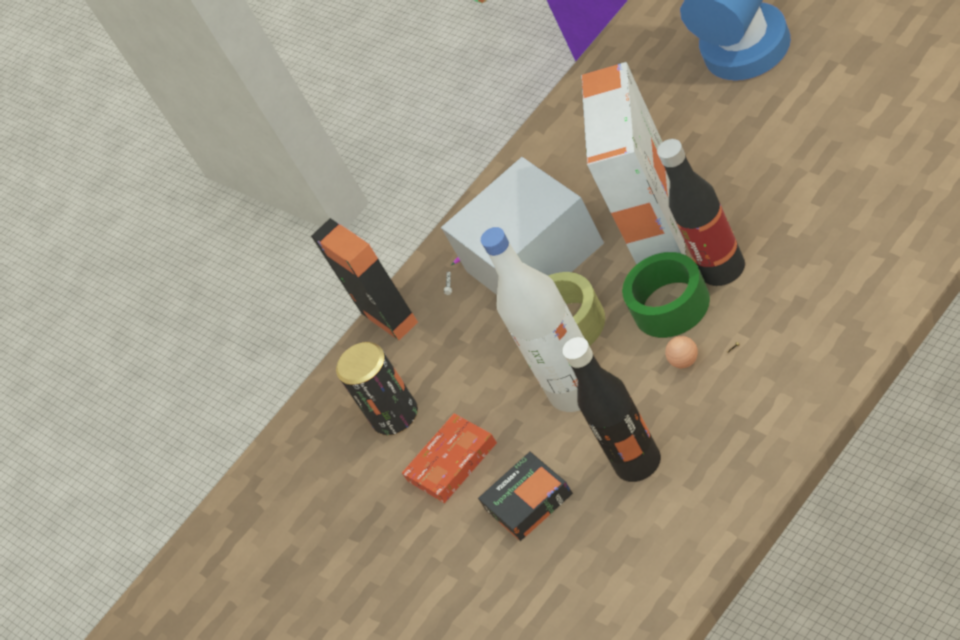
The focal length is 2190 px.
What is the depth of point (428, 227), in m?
4.303
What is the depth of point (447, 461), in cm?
274.3
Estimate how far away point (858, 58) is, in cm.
294.8
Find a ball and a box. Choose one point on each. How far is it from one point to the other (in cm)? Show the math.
Ball: at (681, 352), depth ≈ 269.6 cm
Box: at (528, 222), depth ≈ 284.6 cm
Offset in the image plane ≈ 24.9 cm
Depth offset = 284.6 − 269.6 = 15.0 cm
Straight-line distance = √(offset in the image plane² + depth offset²) = √(24.9² + 15.0²) = 29.1 cm
